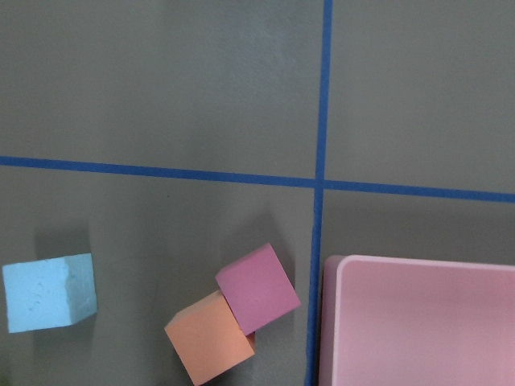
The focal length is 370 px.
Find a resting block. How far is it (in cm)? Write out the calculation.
Location: (51, 291)
Opposite edges: (45, 260), (54, 327)
Size in the image = √((54 - 45)² + (327 - 260)²) = 68 px
True size ≈ 6.2 cm
Distance from the camera = focal length · true size / size in the image = 370 · 6.2 / 68 = 33.7 cm
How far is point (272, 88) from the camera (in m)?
0.421
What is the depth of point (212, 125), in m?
0.417
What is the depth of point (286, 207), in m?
0.412
